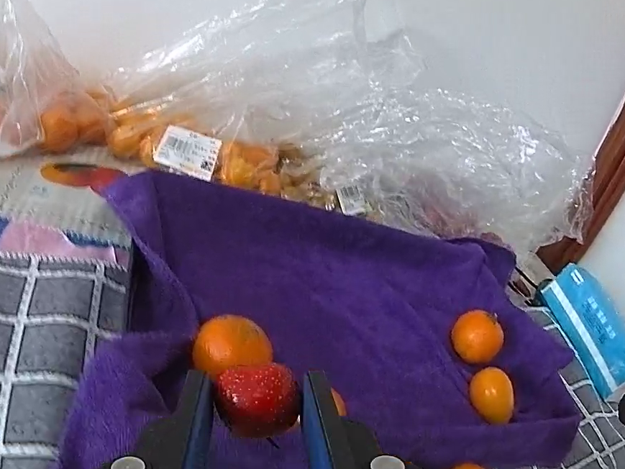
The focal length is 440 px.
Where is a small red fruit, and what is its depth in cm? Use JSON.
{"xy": [256, 399], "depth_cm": 11.0}
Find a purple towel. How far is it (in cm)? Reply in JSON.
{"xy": [360, 302], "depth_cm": 32.6}
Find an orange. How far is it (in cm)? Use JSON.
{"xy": [492, 393], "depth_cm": 26.2}
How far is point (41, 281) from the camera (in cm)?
23.7
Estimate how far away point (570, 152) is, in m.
0.311
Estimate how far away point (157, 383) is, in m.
0.198
